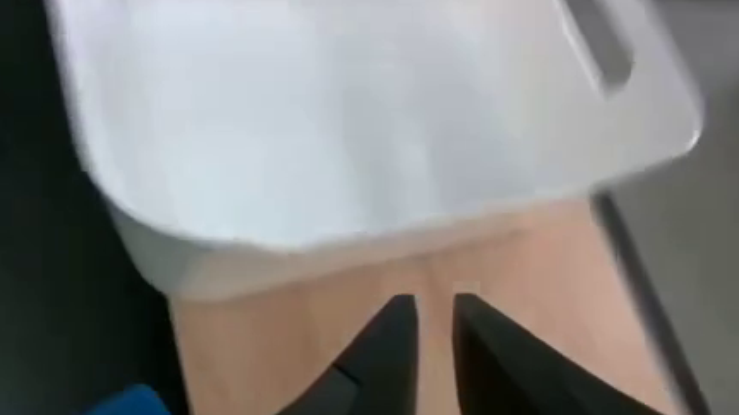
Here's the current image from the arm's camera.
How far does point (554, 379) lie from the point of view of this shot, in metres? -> roughly 0.068 metres
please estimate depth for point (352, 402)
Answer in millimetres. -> roughly 65 millimetres
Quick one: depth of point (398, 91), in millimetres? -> roughly 276 millimetres
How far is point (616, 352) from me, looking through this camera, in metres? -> roughly 0.271 metres
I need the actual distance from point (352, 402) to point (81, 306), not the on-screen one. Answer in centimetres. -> roughly 29.0 centimetres
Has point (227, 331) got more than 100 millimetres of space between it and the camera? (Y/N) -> Y
